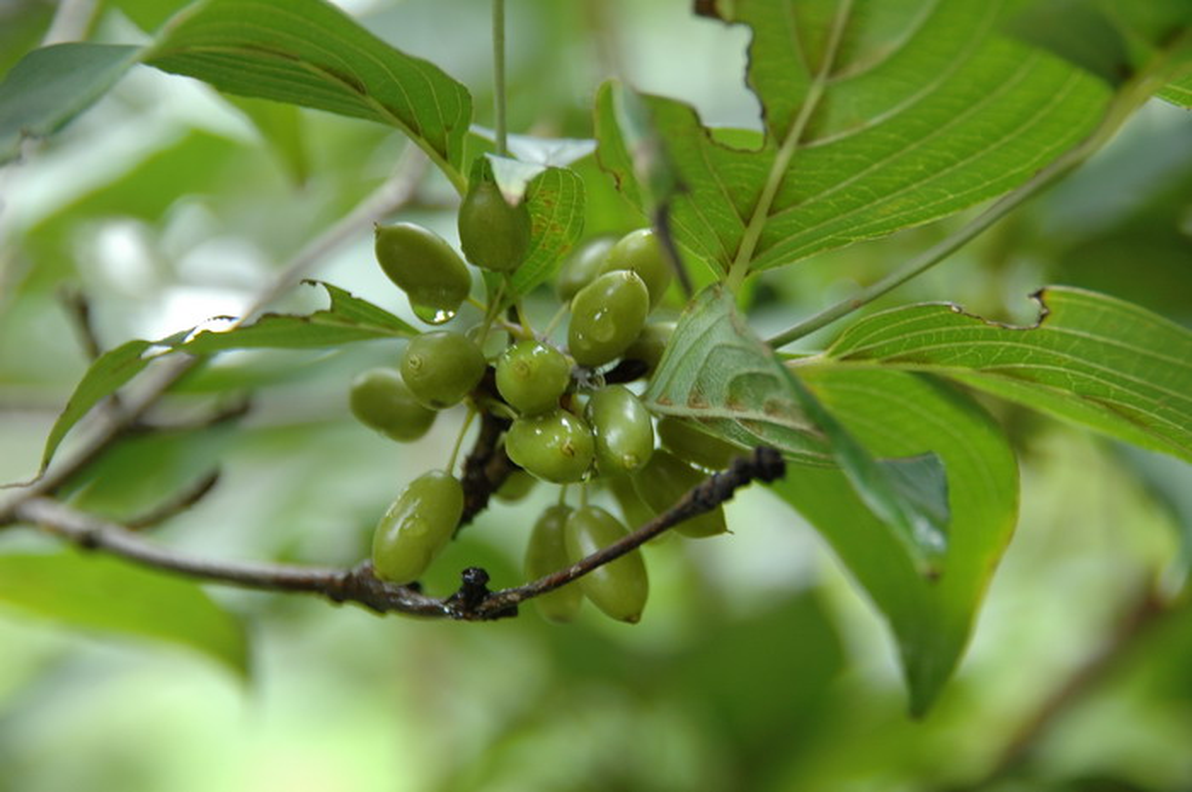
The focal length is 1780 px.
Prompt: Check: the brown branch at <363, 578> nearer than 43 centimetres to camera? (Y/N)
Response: Y

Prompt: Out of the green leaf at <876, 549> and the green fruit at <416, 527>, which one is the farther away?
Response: the green leaf

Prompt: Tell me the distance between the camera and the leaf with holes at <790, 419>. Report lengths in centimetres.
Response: about 17.6 centimetres

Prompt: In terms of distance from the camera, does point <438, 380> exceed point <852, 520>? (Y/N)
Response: N

